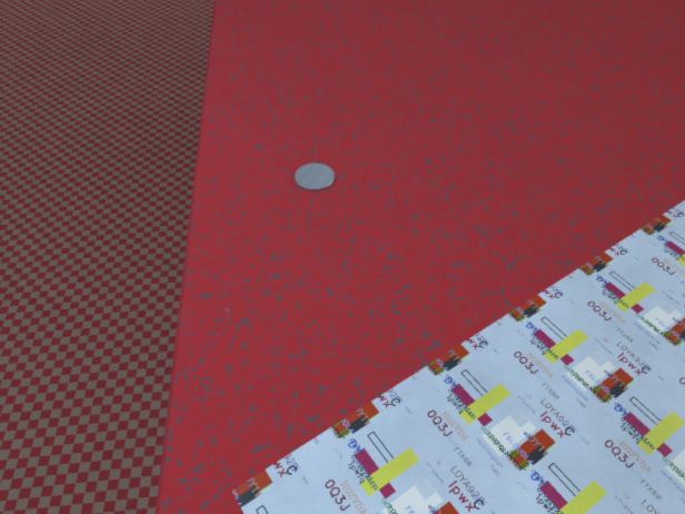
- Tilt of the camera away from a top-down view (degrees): 42
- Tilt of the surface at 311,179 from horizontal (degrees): 0
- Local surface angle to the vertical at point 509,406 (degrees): 90
